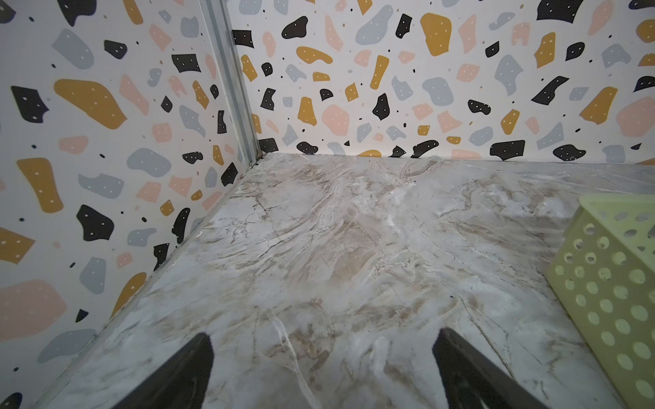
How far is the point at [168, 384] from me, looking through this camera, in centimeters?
6.7 centimeters

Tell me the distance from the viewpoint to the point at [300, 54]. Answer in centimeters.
42.1 centimeters

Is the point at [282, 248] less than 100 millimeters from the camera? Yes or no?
no

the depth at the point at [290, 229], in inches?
12.4 inches

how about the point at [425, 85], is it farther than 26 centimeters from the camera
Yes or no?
yes

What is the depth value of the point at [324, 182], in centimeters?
40.4 centimeters

